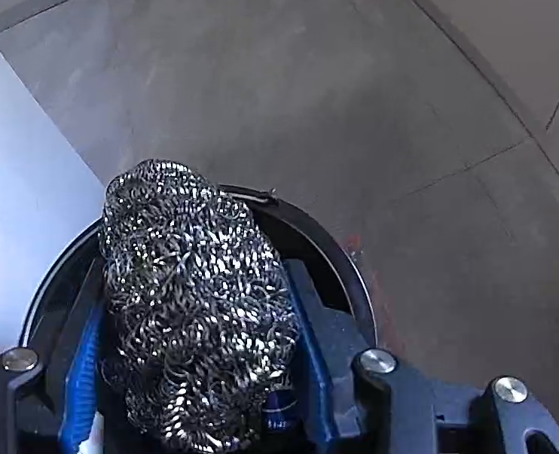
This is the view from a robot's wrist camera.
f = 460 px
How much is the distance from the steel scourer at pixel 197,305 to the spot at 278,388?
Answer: 24 millimetres
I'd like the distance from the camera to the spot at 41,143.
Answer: 661 millimetres
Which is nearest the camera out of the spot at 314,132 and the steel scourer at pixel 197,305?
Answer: the steel scourer at pixel 197,305
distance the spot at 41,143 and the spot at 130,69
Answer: 719 millimetres
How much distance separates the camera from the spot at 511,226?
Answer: 954 millimetres
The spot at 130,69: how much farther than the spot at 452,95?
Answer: 175 millimetres
